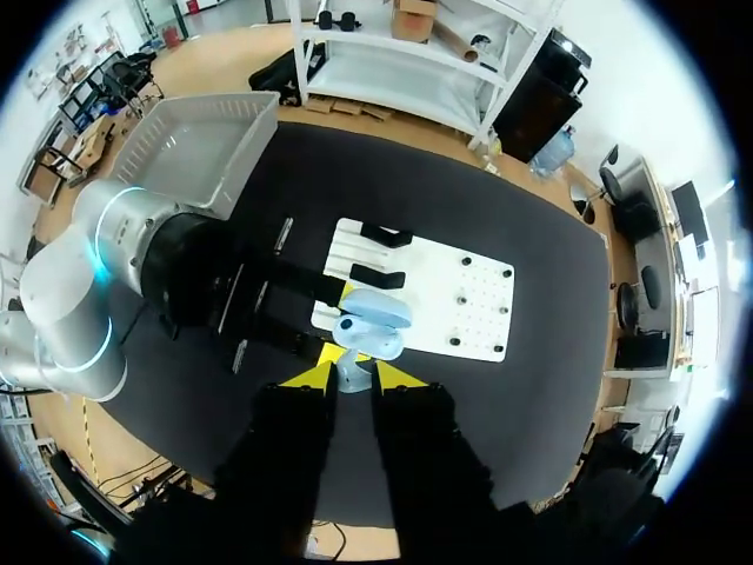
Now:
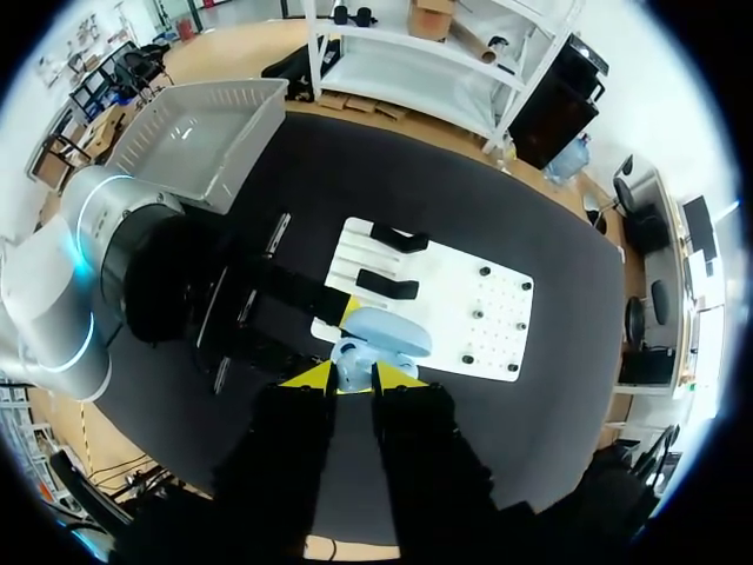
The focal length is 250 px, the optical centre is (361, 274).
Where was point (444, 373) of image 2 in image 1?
[433, 355]
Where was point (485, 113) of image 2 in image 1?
[469, 110]
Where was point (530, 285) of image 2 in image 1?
[510, 272]
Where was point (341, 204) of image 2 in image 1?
[333, 206]
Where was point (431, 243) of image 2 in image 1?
[415, 238]
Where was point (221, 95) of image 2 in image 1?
[216, 107]
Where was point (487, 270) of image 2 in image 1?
[469, 260]
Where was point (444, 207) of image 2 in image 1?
[427, 205]
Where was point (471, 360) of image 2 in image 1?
[458, 342]
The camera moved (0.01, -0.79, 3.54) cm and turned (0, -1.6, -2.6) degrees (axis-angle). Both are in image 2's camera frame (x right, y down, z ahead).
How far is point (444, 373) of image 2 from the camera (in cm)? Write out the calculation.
Same point in image 1: (433, 355)
Lens distortion: too large to triangulate
Estimated depth ≈ 28.5 cm
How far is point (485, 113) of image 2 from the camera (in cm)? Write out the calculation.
Same point in image 1: (469, 110)
Lens distortion: too large to triangulate
Estimated depth ≈ 119.6 cm
